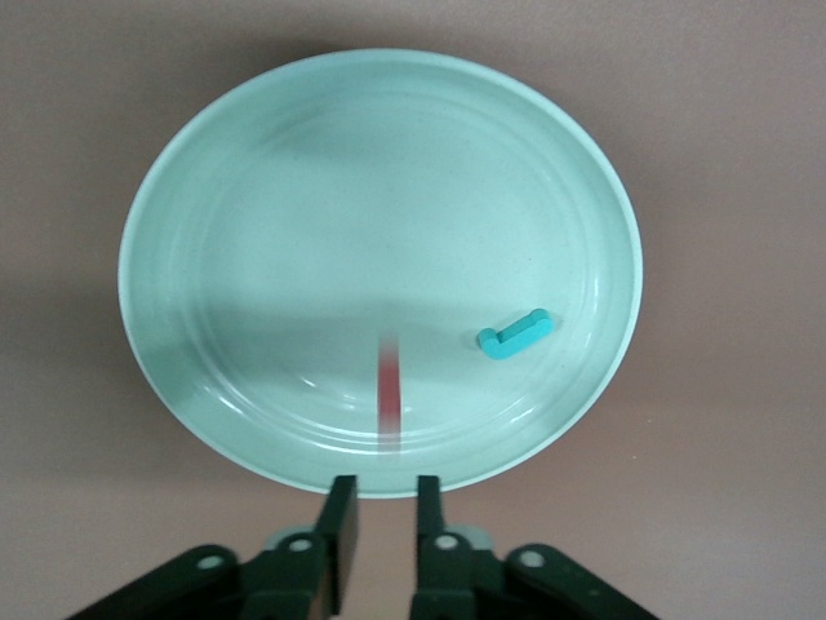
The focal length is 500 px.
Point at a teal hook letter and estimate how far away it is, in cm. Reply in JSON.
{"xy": [516, 335], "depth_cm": 22.0}
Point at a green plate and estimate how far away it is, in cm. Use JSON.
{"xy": [374, 168], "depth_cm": 18.2}
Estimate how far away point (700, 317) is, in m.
0.239
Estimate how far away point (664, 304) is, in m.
0.233
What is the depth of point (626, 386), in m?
0.259
